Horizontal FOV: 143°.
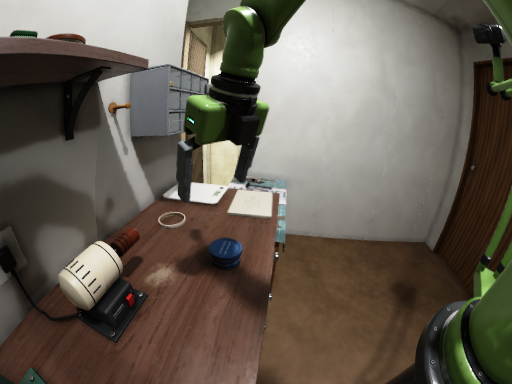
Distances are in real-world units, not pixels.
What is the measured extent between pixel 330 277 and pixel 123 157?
1508 mm

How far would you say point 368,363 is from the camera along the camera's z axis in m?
0.712

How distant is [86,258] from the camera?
0.732 feet

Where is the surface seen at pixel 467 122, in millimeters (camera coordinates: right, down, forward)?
(2041, -671, 1127)

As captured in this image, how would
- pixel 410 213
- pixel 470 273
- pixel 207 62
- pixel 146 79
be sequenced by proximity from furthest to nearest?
pixel 207 62 → pixel 410 213 → pixel 470 273 → pixel 146 79

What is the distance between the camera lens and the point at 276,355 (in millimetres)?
827

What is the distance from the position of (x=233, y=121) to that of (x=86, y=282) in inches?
11.89

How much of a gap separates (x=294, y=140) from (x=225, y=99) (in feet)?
4.880

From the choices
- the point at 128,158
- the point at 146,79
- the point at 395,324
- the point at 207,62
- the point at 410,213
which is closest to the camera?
the point at 146,79

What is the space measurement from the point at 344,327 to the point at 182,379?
3.807ft

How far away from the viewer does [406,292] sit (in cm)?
116.1

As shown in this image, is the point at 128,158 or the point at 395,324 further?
the point at 395,324

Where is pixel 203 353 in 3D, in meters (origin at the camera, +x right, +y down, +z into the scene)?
(-0.078, 0.240, 0.231)

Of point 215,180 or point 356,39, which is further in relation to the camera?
point 215,180

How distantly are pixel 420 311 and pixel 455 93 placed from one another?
2.013 m

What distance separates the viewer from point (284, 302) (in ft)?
3.882

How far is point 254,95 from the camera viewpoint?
229mm

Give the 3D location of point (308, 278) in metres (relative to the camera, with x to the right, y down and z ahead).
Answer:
(0.390, 0.642, 1.394)

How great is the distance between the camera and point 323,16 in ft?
3.893

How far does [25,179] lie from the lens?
0.202m

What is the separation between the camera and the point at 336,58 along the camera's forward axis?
1.320 metres

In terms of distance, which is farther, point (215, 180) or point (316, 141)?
point (215, 180)

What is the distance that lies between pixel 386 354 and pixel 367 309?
370 millimetres
